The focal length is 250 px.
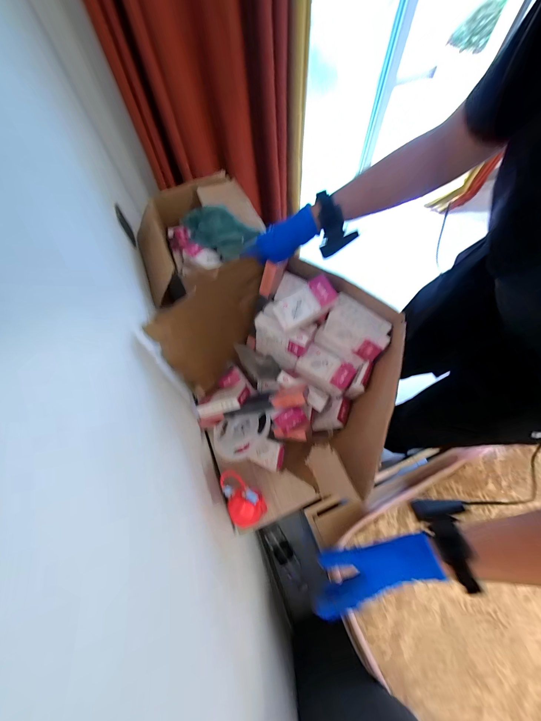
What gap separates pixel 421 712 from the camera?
1.585ft

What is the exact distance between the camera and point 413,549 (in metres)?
0.345

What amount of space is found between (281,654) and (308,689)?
208 millimetres

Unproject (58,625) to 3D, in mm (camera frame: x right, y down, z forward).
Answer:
(-454, 568, 537)

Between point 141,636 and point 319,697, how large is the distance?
0.491 m

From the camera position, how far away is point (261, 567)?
2.303ft

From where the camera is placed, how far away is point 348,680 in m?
0.674

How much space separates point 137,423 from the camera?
4.309 feet

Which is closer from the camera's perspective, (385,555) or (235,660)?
(385,555)

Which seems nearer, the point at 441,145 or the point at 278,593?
the point at 441,145

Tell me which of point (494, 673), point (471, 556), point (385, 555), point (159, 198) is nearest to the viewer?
point (471, 556)

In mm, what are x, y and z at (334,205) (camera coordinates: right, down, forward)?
(103, -250, 404)

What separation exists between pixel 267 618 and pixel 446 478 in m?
0.592

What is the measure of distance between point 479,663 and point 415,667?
0.457 feet

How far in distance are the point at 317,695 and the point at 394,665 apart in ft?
0.982

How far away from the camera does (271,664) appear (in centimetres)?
55.9

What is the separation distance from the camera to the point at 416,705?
1.601 feet

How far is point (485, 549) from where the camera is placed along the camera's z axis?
0.991 ft

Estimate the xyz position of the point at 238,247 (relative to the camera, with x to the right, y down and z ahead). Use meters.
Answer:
(-0.087, -0.305, 0.676)

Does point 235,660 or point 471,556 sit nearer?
point 471,556

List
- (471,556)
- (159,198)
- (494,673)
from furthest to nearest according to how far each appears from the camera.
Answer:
1. (159,198)
2. (494,673)
3. (471,556)

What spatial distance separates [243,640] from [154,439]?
3.064ft

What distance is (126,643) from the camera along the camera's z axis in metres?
0.538
